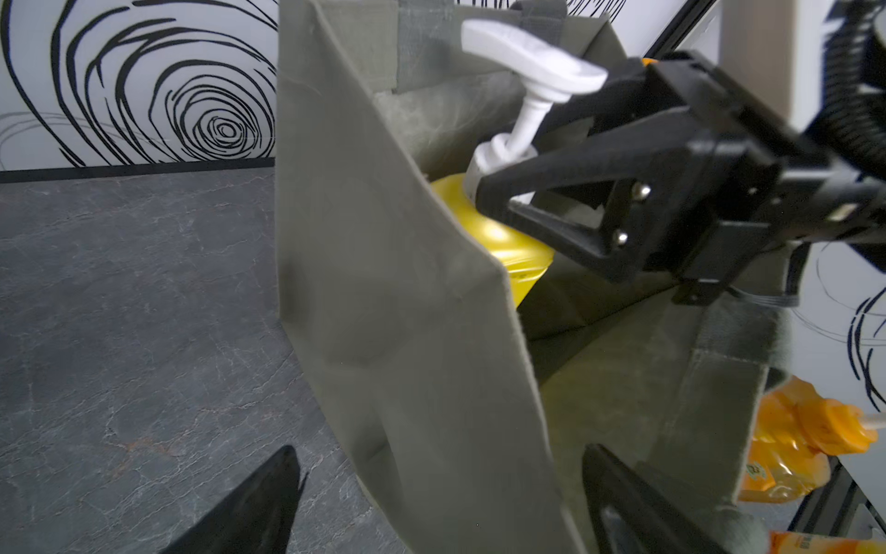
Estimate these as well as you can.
<question>In the camera view, does sliding the yellow white-pump bottle at (558, 75) toward the small orange bottle at (807, 428) mean moving it right or left?</question>
<answer>right</answer>
<question>Were the small orange bottle at (807, 428) moved across to the gripper's other side, would it appear left of the gripper in the image?</question>
<answer>yes</answer>
<question>Rebuilding this photo as paper cutout layers, should the small orange bottle at (807, 428) be placed behind the yellow white-pump bottle at (558, 75)?</question>
<answer>yes</answer>
<question>If the small orange bottle at (807, 428) were perfectly sharp in this shot, would any blur on the yellow white-pump bottle at (558, 75) come from it being in front of the focus or behind the focus?</question>
<answer>in front of the focus</answer>
<question>In a top-to-bottom list of what's in the photo, would the small orange bottle at (807, 428) be placed ahead of the yellow white-pump bottle at (558, 75)?</question>
<answer>no</answer>
